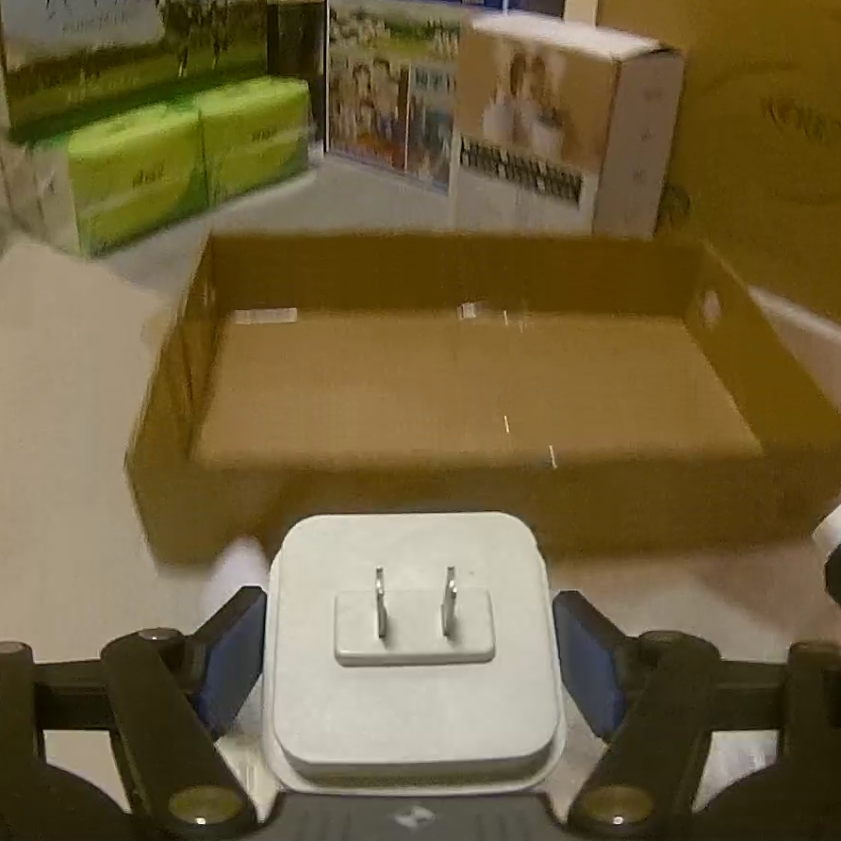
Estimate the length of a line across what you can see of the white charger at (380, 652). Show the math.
Physical span ≈ 5.3 cm
Edge pixels: (265, 652), (555, 652)
Span in pixels = 555 - 265 = 290 px
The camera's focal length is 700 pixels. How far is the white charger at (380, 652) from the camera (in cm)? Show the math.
Distance from the camera = focal length * physical span / span in pixels = 700 * 5.3 / 290 = 12.8 cm
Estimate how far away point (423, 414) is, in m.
0.391
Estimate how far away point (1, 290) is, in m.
0.485
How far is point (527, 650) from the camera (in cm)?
12.4
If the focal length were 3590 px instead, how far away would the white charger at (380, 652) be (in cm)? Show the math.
Distance from the camera = focal length * physical span / span in pixels = 3590 * 5.3 / 290 = 65.6 cm
